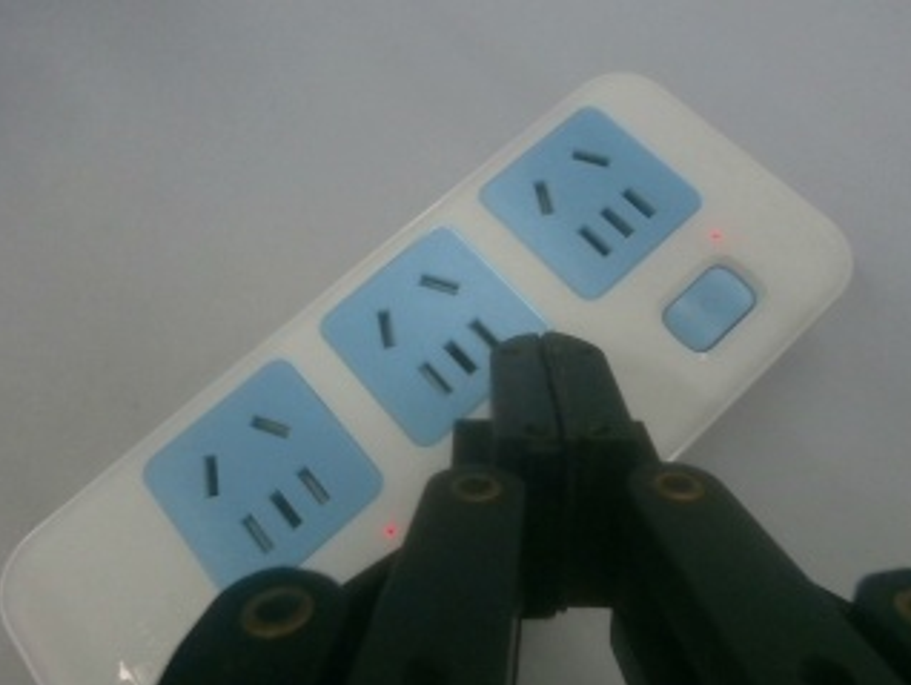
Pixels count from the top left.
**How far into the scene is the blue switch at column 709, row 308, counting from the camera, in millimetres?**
120

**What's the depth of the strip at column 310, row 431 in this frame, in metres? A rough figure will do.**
0.12

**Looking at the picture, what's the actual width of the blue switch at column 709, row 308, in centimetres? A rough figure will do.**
1

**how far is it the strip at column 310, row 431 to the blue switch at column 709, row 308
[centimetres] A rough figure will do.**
8

